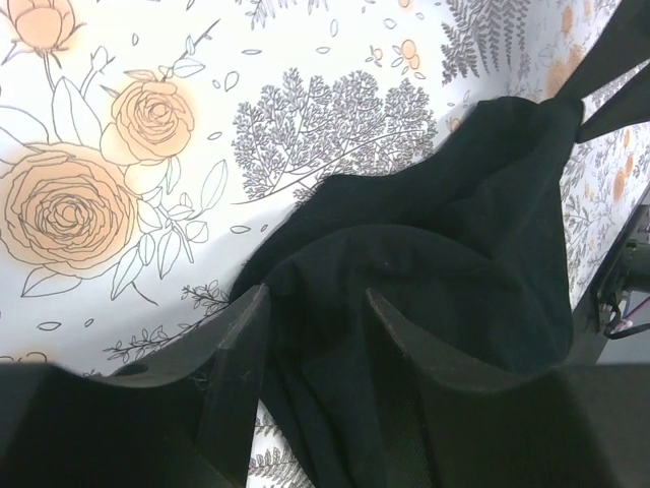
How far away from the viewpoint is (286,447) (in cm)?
19.3

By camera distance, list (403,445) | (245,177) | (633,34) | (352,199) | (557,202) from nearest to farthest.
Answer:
(403,445)
(245,177)
(352,199)
(633,34)
(557,202)

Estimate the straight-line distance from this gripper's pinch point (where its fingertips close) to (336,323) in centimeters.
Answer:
2.2

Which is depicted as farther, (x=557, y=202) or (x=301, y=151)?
(x=557, y=202)

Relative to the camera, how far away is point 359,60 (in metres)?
0.19

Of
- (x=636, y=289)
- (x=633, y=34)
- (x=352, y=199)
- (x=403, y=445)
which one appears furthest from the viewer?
(x=636, y=289)

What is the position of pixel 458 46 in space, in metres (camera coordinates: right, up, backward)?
(0.085, 0.121, -0.236)

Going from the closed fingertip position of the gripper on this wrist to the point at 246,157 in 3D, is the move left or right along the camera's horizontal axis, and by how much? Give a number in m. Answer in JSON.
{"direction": "left", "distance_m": 0.027}

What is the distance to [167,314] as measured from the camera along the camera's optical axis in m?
0.15

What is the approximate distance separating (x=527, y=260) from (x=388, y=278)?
0.15 metres

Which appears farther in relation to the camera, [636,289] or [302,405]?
[636,289]

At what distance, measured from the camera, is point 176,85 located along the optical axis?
13.8cm

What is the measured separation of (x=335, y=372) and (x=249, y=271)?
59 millimetres

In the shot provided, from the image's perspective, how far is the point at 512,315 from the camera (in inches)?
9.93

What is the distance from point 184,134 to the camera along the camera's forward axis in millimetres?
142

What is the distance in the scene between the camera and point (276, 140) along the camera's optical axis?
16.7 centimetres

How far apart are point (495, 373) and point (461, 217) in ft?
0.44

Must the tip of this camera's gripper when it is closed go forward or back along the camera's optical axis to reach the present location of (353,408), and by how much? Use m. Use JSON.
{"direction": "forward", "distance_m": 0.033}

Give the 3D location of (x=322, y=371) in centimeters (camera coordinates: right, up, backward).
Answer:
(0.2, -5.3, -17.2)

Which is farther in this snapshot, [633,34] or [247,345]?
[633,34]

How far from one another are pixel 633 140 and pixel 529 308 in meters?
0.37

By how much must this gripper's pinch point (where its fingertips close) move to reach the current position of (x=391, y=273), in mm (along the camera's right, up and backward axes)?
(34, 7, -24)

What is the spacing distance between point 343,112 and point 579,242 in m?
0.35

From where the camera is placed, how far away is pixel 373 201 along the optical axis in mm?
197

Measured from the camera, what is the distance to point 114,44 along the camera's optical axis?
12.5 centimetres

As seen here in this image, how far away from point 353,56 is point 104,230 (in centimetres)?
13.4

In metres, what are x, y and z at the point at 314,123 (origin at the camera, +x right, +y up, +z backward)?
(-0.001, 0.055, -0.177)
